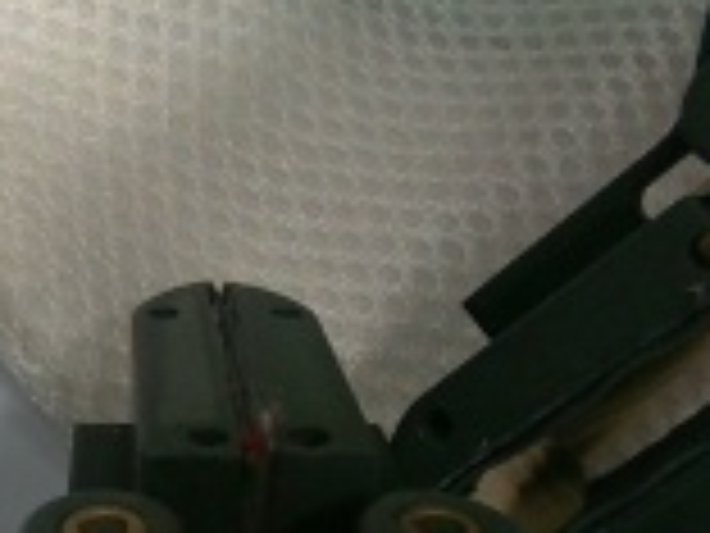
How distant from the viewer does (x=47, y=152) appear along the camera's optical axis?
116mm

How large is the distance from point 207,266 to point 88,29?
35 mm

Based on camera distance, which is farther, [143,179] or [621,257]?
[143,179]

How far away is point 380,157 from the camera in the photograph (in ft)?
0.44

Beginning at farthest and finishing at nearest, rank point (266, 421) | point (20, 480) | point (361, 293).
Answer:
1. point (361, 293)
2. point (20, 480)
3. point (266, 421)

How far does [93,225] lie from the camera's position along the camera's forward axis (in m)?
0.11

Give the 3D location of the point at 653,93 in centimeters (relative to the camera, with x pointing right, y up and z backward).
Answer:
(3.7, 2.2, -14.1)

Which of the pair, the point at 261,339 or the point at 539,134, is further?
the point at 539,134

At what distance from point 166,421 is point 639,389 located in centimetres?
4.6

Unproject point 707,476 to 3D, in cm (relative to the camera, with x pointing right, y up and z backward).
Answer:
(2.9, -1.8, -9.1)

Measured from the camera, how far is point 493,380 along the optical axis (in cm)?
9.4

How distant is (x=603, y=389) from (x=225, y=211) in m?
0.05

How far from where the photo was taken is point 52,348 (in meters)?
0.10

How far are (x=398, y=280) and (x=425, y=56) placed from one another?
3.5 cm

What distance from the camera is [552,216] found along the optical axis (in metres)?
0.13

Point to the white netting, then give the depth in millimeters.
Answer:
[343, 47], 139 millimeters

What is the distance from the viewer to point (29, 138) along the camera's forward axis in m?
0.12

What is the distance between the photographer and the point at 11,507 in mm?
99
